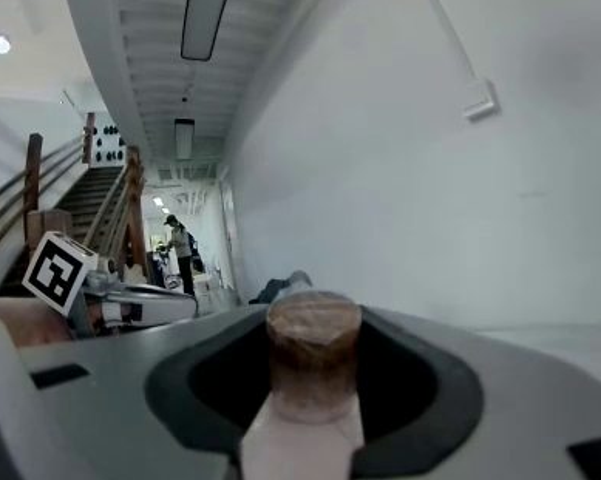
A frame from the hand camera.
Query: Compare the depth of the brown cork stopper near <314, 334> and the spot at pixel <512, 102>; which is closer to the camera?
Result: brown cork stopper near <314, 334>
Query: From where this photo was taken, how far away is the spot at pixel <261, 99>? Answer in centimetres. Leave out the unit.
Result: 173.4
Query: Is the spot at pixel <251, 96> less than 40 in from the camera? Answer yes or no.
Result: No
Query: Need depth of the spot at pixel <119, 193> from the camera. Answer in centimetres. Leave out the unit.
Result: 207.7
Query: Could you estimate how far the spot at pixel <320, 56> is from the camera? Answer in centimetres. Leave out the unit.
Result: 95.4
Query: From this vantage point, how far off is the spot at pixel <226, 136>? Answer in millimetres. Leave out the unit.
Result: 3167
